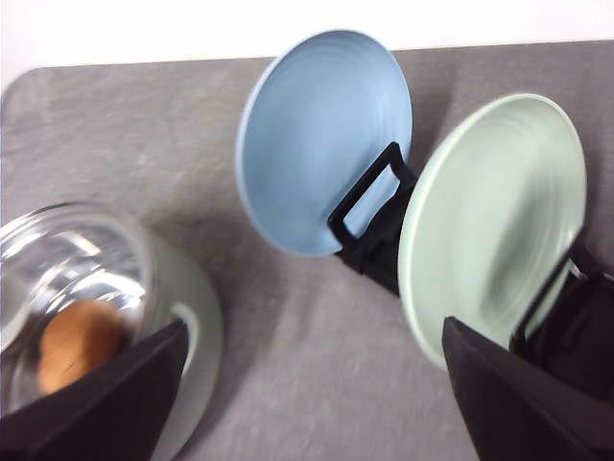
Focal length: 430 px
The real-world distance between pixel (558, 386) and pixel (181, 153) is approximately 599 mm.
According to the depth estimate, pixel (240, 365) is 435 mm from the camera.
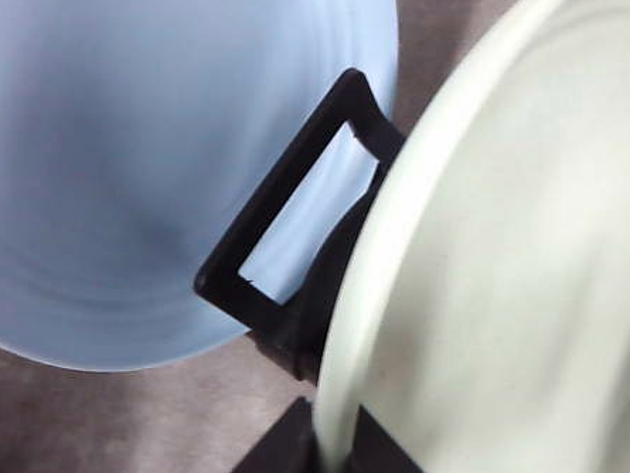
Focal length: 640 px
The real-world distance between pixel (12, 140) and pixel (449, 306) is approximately 150 mm.
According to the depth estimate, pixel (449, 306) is 140 mm from the camera.
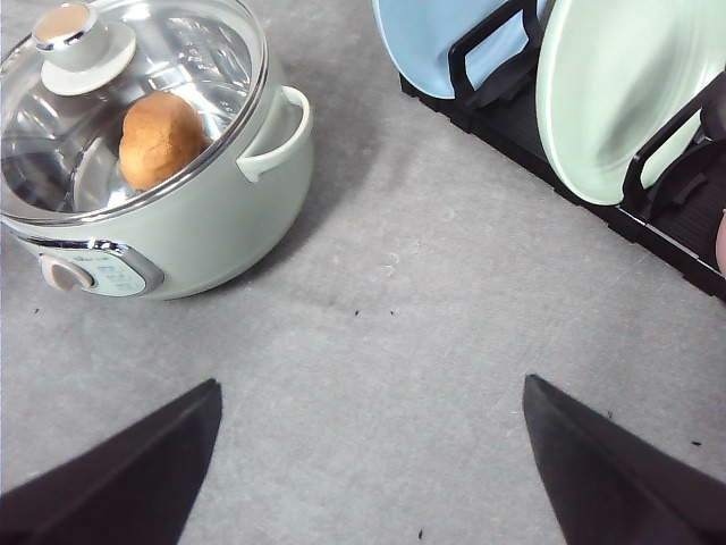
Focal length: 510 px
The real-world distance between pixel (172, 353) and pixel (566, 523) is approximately 384 mm.
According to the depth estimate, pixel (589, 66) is 358 mm from the camera.
